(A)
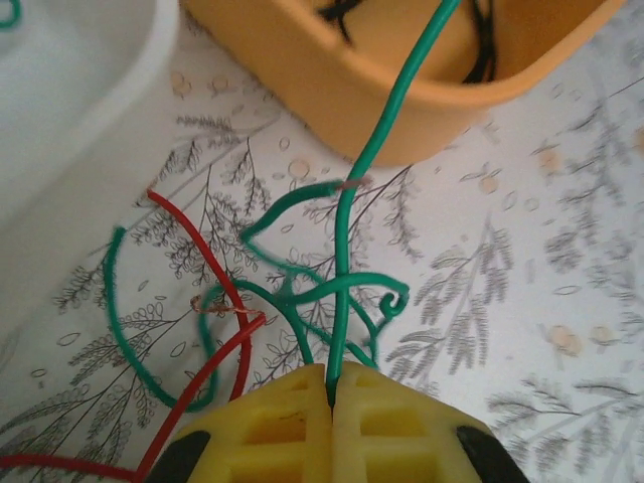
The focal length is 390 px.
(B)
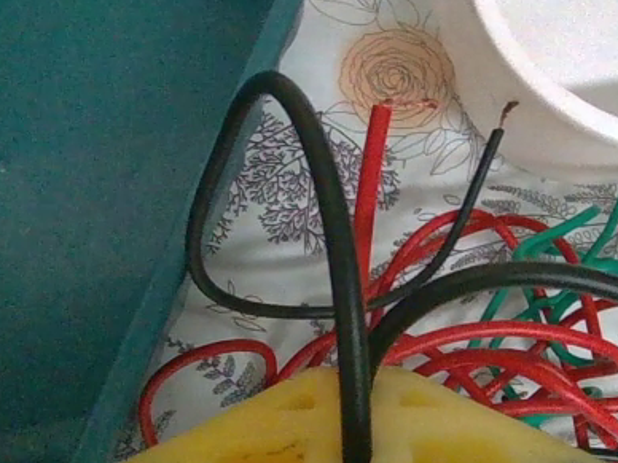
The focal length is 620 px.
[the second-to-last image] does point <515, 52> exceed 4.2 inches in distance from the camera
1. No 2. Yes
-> 2
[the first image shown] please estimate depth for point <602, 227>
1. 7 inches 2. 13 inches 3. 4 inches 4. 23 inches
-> 1
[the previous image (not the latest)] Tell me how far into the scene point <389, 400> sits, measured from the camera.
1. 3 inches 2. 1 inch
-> 1
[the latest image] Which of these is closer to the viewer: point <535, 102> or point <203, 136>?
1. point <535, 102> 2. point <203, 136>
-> 1
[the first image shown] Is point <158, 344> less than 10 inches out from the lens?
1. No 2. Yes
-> 2
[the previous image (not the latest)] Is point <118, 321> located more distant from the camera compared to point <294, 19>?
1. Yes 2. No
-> 1
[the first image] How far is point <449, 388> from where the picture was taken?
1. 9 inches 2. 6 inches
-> 2
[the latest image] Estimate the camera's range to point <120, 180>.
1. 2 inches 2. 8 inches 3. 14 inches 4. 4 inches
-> 2
